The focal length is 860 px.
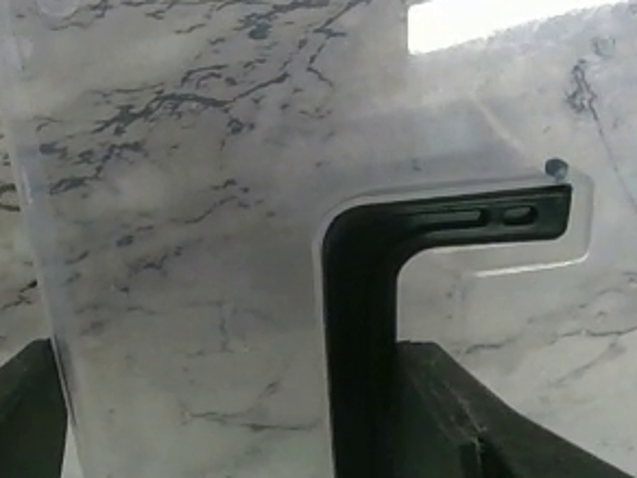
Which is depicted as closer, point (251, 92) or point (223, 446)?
point (251, 92)

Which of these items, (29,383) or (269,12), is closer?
(29,383)

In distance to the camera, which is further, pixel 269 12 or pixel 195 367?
pixel 195 367

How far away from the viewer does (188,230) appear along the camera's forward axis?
0.155 metres

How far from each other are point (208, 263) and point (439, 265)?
0.043 m

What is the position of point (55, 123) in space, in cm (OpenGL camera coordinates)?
(-4.5, 2.0, -14.4)

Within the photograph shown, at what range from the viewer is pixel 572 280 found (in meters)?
0.168

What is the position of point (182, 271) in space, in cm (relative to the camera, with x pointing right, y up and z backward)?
(-2.5, -0.6, -15.8)

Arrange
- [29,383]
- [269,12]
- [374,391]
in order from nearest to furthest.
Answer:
[29,383], [269,12], [374,391]

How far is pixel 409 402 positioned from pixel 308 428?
0.169ft

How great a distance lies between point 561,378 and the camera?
17.9 cm

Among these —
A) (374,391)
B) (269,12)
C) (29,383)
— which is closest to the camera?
(29,383)

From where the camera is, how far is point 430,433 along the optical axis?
0.374 ft

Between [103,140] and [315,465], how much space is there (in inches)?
3.26

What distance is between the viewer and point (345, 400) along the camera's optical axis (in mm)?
165

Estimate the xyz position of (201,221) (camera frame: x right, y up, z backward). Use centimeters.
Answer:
(-2.1, 0.3, -15.4)

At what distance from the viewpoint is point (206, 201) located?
153mm

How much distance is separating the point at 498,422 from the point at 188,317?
2.94 inches

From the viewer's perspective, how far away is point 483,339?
17.2 centimetres

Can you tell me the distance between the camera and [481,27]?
14.5 cm

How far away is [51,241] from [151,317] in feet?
0.078

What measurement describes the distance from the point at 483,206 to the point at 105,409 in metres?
0.084

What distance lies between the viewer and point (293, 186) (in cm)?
15.4
